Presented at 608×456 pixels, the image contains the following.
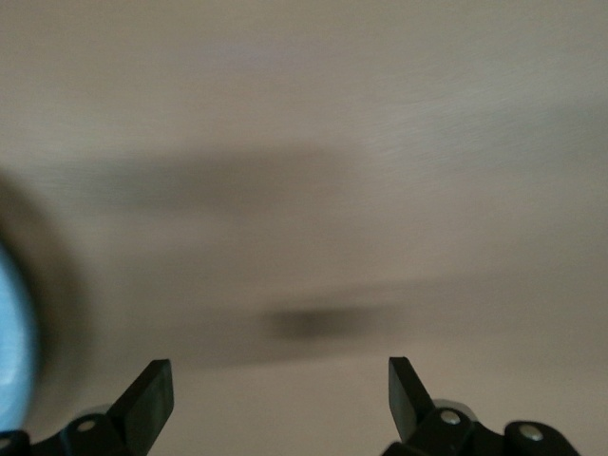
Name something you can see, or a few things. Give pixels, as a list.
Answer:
- blue plate [11, 332]

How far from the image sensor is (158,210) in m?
0.191

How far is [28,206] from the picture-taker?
0.631 feet

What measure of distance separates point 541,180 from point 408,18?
0.101m

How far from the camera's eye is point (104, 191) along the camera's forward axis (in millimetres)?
190

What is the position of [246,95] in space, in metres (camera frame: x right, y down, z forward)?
(-0.029, -0.065, 0.177)

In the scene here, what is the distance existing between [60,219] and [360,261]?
16.0 centimetres

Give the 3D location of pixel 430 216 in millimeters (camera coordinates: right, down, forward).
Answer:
(63, -7, 186)

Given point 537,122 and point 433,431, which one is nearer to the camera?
point 433,431

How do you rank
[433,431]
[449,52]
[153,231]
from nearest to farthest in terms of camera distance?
[433,431]
[449,52]
[153,231]

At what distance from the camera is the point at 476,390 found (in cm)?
20.6

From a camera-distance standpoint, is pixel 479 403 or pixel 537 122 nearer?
pixel 537 122

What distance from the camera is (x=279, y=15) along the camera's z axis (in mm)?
169

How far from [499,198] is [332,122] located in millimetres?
92

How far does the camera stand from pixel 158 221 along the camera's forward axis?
192 mm

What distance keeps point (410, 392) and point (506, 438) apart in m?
0.029

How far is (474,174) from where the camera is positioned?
0.181 metres

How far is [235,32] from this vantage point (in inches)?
6.74
